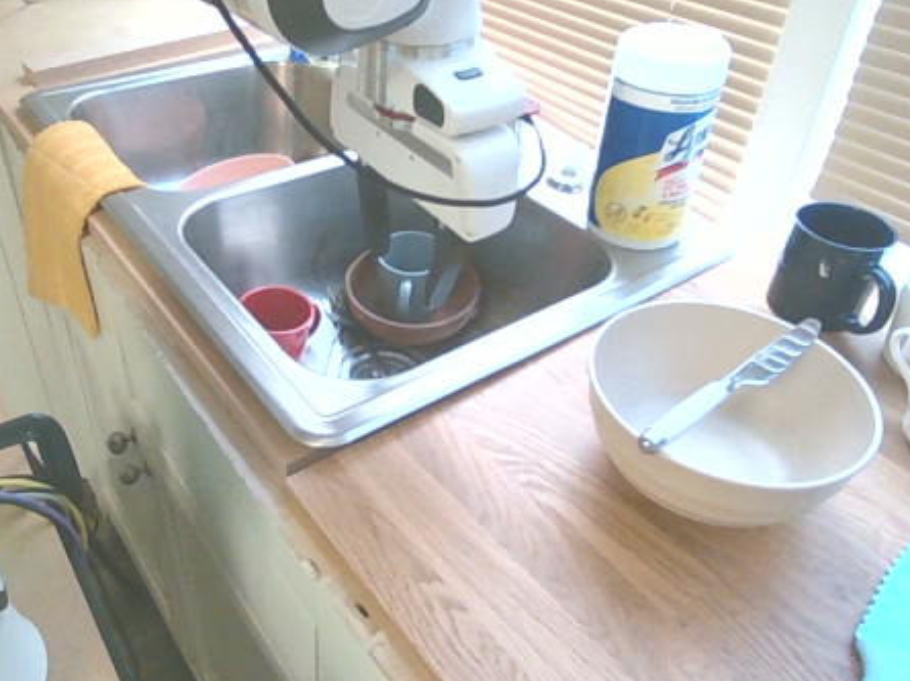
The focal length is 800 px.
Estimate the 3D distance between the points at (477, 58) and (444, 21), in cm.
3.8
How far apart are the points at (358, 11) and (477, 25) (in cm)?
11.3
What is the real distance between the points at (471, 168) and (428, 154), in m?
0.059
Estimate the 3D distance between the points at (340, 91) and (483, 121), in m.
0.174
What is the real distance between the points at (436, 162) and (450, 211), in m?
0.036
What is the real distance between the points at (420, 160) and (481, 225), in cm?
7.2
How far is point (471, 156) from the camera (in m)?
0.522
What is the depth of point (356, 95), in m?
0.637
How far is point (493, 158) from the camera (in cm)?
52.9
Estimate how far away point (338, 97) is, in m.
0.659
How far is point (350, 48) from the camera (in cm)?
47.4
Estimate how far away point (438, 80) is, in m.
0.521
